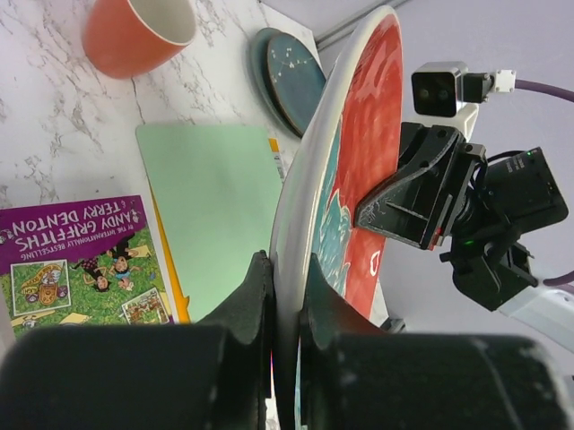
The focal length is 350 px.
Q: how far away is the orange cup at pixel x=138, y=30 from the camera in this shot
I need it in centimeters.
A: 31.3 centimeters
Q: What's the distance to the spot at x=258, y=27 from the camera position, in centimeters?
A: 64.6 centimeters
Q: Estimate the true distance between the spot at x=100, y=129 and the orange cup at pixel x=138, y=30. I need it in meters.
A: 0.109 meters
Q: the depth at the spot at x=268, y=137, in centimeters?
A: 59.1 centimeters
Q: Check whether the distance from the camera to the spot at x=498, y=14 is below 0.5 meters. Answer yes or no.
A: no
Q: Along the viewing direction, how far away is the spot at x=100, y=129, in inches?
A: 14.2 inches
